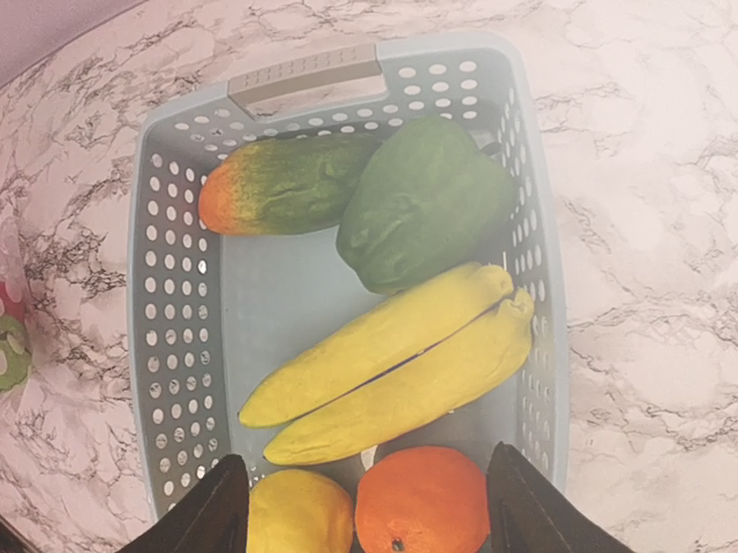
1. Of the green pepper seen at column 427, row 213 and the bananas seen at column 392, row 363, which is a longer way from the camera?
bananas
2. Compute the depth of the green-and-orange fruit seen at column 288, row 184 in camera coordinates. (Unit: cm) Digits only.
20.3
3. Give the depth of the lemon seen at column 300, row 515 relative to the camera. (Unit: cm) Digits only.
17.6
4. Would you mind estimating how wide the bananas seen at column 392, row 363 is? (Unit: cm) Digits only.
3.2
